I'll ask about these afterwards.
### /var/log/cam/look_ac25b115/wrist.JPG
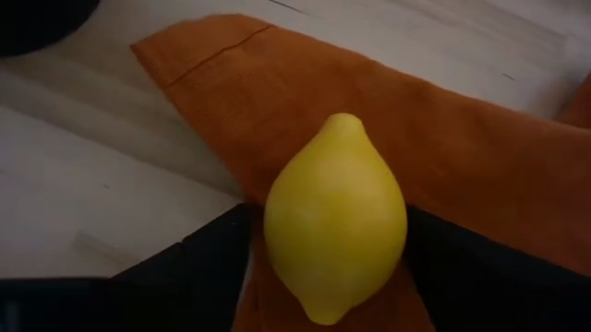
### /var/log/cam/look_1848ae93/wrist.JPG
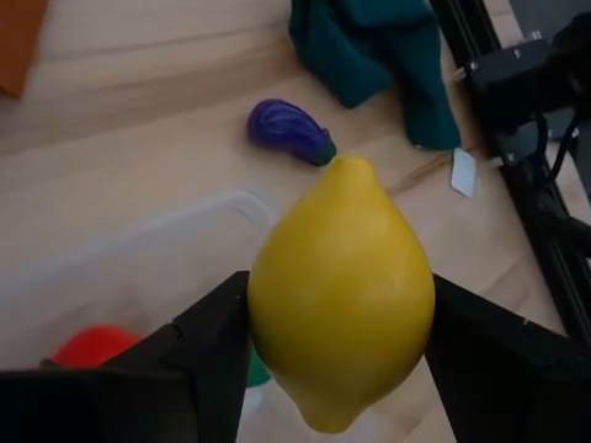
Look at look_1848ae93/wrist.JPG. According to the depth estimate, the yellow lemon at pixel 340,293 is 8 cm from the camera.
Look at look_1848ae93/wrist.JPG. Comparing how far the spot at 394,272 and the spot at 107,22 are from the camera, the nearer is the spot at 394,272.
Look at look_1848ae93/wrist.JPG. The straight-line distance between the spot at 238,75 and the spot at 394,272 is 26 cm.
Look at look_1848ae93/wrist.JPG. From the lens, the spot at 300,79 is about 33 cm away.
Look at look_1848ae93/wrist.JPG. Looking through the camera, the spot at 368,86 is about 34 cm away.
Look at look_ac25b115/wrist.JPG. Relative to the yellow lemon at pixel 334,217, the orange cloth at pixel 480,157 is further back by 2 cm.
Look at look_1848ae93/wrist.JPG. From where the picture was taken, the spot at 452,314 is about 8 cm away.
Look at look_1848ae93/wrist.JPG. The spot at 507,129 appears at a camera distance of 44 cm.
